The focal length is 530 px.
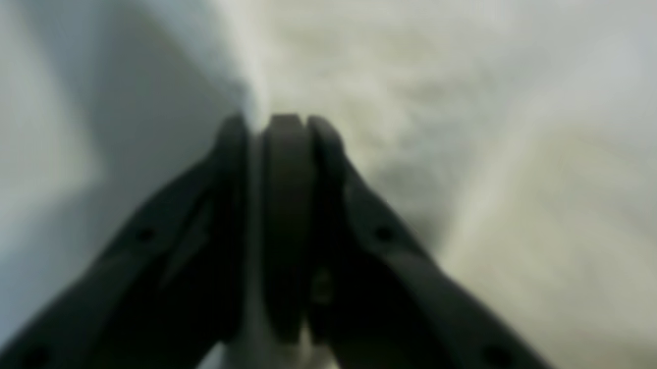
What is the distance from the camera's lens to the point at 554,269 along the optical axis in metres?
0.13

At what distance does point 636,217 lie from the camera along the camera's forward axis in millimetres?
132

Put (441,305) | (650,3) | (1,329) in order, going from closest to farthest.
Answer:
1. (441,305)
2. (1,329)
3. (650,3)

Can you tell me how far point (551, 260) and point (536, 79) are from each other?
4.3cm

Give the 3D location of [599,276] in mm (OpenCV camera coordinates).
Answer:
(61, 21, 129)

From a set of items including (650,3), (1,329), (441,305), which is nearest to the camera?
(441,305)

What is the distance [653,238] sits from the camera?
0.430 ft

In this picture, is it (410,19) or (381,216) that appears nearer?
(381,216)

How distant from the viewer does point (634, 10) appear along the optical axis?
14.3 centimetres

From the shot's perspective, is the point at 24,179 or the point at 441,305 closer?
the point at 441,305

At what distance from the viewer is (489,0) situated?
0.14 m

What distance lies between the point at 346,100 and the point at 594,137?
2.35 inches

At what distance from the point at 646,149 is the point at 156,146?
0.12 m

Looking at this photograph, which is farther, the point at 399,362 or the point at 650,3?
the point at 650,3

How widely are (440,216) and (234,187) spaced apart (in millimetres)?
52

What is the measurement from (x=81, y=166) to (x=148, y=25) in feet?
0.12

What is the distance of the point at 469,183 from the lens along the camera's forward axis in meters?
0.13

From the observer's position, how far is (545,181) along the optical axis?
131 mm

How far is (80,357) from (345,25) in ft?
0.33

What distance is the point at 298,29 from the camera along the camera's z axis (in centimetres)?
13.2

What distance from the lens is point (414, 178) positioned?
12.7 centimetres

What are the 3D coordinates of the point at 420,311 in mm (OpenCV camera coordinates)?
(12, 17, 72)

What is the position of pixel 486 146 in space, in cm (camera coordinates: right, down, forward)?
(3.6, -0.9, 12.9)
